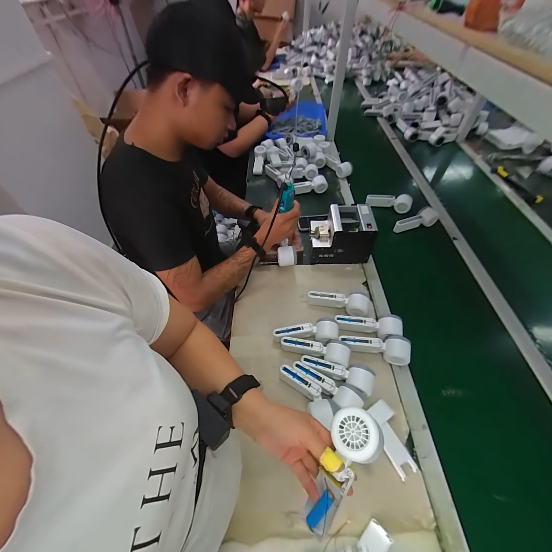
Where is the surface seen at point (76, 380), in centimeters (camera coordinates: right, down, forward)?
(-14.4, 7.6, 18.2)

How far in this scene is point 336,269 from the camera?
31.56 inches

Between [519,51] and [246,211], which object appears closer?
[519,51]

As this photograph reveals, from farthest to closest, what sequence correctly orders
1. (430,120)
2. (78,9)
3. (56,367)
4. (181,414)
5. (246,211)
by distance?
(78,9)
(430,120)
(246,211)
(181,414)
(56,367)

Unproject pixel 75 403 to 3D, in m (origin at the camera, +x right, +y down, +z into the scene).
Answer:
(-0.141, 0.090, 0.177)

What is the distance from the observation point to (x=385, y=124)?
1328 millimetres

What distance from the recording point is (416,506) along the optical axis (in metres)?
0.459

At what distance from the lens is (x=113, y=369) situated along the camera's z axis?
20.6 centimetres

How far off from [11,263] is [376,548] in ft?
2.090

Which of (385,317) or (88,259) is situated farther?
(385,317)

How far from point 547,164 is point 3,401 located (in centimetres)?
161.6

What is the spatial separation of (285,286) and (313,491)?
0.506 meters

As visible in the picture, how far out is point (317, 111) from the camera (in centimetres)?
129.3

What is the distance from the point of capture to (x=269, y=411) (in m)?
0.332

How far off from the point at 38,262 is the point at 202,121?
431 millimetres

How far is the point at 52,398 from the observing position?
0.167 m

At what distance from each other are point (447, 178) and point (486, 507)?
1.507 m

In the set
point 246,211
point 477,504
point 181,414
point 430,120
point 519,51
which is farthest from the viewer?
point 430,120

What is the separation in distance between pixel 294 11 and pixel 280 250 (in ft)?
7.312

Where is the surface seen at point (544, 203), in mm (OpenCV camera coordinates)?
(1171, -316, 1094)

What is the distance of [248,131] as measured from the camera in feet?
4.030

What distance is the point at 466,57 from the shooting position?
0.420 meters
